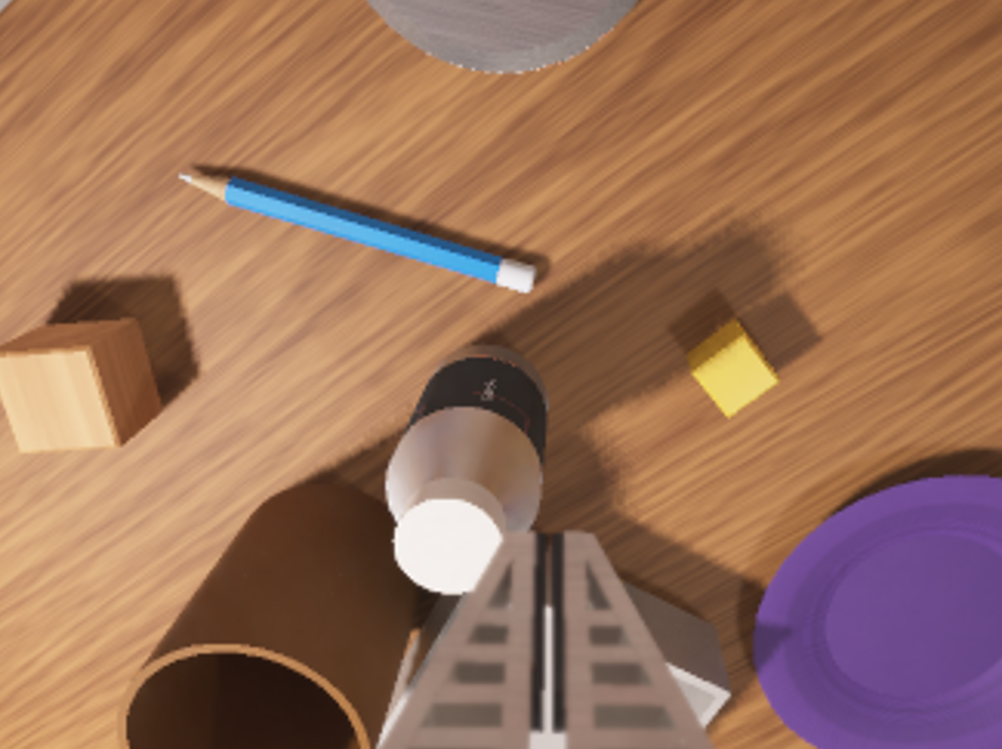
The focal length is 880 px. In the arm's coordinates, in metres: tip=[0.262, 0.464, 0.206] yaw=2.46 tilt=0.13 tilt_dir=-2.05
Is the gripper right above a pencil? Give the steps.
Pencil: at (368, 232)
Where the gripper would land: (567, 255)
Error right in the picture ≈ -0.069 m
Error up in the picture ≈ 0.009 m
Picture right, in the arm's axes = (cos(yaw), sin(yaw)) = (cos(2.46), sin(2.46)) = (-0.777, 0.630)
Picture up, in the arm's axes = (-sin(yaw), cos(yaw)) = (-0.630, -0.777)
Move = error right × picture right + error up × picture up = -0.069 × (-0.777, 0.630) + 0.009 × (-0.630, -0.777) = (0.048, -0.050) m
New position = tip + move = (0.262, 0.464) + (0.048, -0.050) = (0.310, 0.414) m
Distance to move = √(0.048² + (-0.050)²) = 0.069 m
Lined up (within 0.02 m)? 0.069 ≥ 0.02, so no
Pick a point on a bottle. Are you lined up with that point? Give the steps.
Bottle: at (467, 466)
Where the gripper would land: (567, 255)
Error right in the picture ≈ -0.027 m
Error up in the picture ≈ -0.041 m
Picture right, in the arm's axes = (cos(yaw), sin(yaw)) = (cos(2.46), sin(2.46)) = (-0.777, 0.630)
Picture up, in the arm's axes = (-sin(yaw), cos(yaw)) = (-0.630, -0.777)
Move = error right × picture right + error up × picture up = -0.027 × (-0.777, 0.630) + (-0.041) × (-0.630, -0.777) = (0.047, 0.015) m
New position = tip + move = (0.262, 0.464) + (0.047, 0.015) = (0.309, 0.479) m
Distance to move = √(0.047² + 0.015²) = 0.049 m
Lined up (within 0.02 m)? 0.049 ≥ 0.02, so no
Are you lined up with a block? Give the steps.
Block: at (732, 368)
Where the gripper would land: (567, 255)
Error right in the picture ≈ 0.058 m
Error up in the picture ≈ -0.034 m
Picture right, in the arm's axes = (cos(yaw), sin(yaw)) = (cos(2.46), sin(2.46)) = (-0.777, 0.630)
Picture up, in the arm's axes = (-sin(yaw), cos(yaw)) = (-0.630, -0.777)
Move = error right × picture right + error up × picture up = 0.058 × (-0.777, 0.630) + (-0.034) × (-0.630, -0.777) = (-0.024, 0.063) m
New position = tip + move = (0.262, 0.464) + (-0.024, 0.063) = (0.238, 0.527) m
Distance to move = √((-0.024)² + 0.063²) = 0.067 m
Lined up (within 0.02 m)? 0.067 ≥ 0.02, so no
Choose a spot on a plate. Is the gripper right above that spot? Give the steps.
Plate: at (935, 624)
Where the gripper would land: (567, 255)
Error right in the picture ≈ 0.158 m
Error up in the picture ≈ -0.152 m
Picture right, in the arm's axes = (cos(yaw), sin(yaw)) = (cos(2.46), sin(2.46)) = (-0.777, 0.630)
Picture up, in the arm's axes = (-sin(yaw), cos(yaw)) = (-0.630, -0.777)
Move = error right × picture right + error up × picture up = 0.158 × (-0.777, 0.630) + (-0.152) × (-0.630, -0.777) = (-0.027, 0.218) m
New position = tip + move = (0.262, 0.464) + (-0.027, 0.218) = (0.235, 0.682) m
Distance to move = √((-0.027)² + 0.218²) = 0.220 m
Lined up (within 0.02 m)? 0.220 ≥ 0.02, so no
